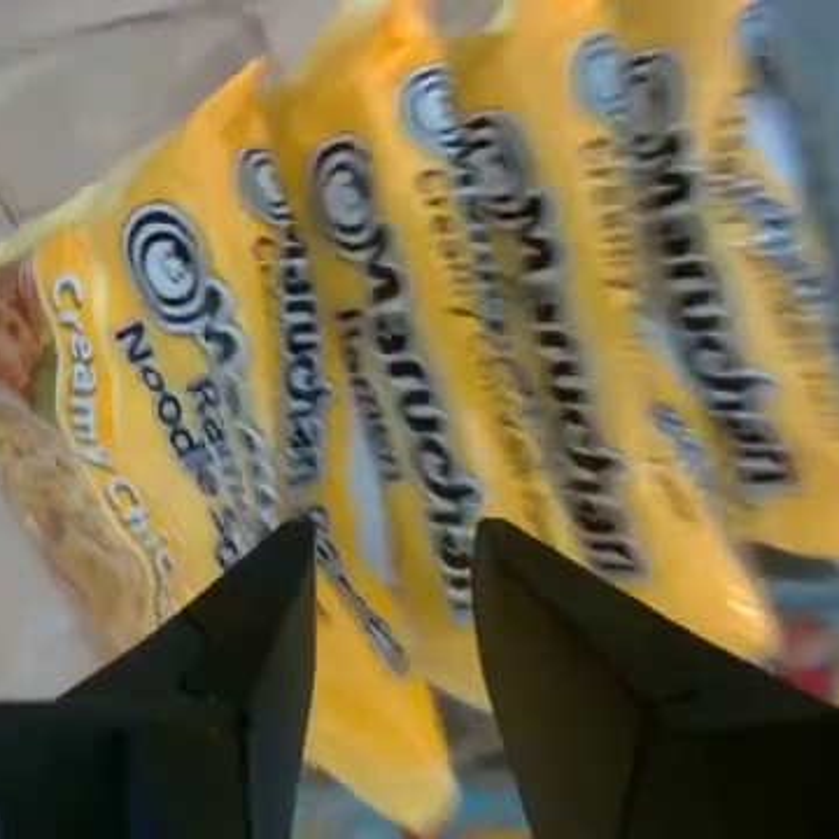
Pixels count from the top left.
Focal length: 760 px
fingertips to the yellow packet @ (614, 404) along approach axis = 3.1 cm
the yellow packet @ (614, 404) left-right relation to gripper = right
the yellow packet @ (614, 404) above/below tool axis (wrist cam) = up by 1.2 cm
